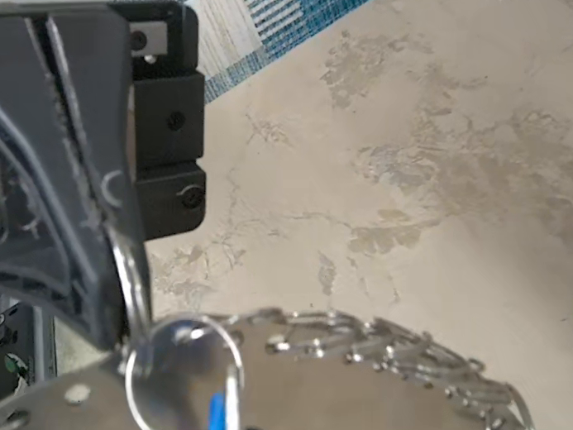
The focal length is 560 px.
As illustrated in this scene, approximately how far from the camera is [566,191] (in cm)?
44.3

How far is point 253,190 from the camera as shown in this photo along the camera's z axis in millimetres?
573

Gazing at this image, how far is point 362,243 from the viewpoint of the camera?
481 millimetres

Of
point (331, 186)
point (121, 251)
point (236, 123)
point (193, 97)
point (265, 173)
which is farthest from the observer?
point (236, 123)

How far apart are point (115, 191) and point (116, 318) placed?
0.069ft

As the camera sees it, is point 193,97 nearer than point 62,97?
No

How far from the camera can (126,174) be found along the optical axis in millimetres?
101

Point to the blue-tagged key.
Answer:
[216,424]

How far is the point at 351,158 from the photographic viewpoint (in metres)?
0.548

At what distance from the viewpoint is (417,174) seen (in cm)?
50.6

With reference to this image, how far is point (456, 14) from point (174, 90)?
0.542m

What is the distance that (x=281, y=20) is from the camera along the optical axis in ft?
2.490

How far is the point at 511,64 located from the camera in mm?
548

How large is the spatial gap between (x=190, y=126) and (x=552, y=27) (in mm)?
502

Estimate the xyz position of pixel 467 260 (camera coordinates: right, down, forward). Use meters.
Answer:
(0.130, 0.029, 0.437)

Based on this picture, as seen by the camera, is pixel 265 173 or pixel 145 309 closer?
pixel 145 309

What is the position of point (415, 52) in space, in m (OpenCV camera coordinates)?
(0.137, -0.168, 0.614)
